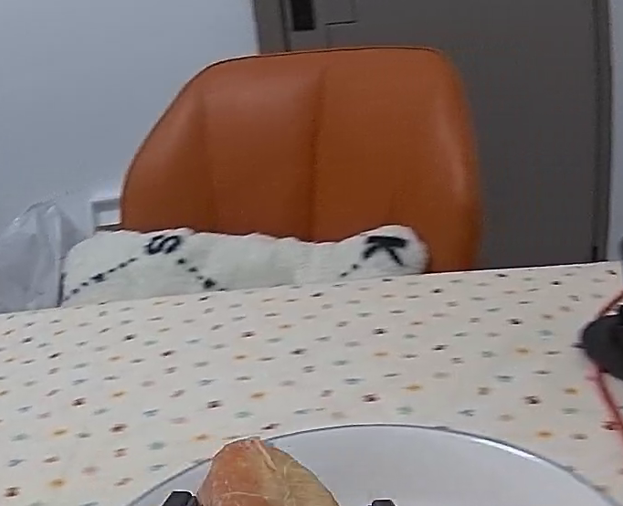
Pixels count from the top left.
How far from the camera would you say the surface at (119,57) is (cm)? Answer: around 165.5 cm
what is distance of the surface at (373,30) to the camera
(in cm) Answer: around 162.1 cm
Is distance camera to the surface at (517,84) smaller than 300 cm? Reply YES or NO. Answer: YES
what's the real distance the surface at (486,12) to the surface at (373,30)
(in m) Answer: around 0.288 m
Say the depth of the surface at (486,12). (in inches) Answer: around 62.9 in
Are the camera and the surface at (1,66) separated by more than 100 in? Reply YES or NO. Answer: NO
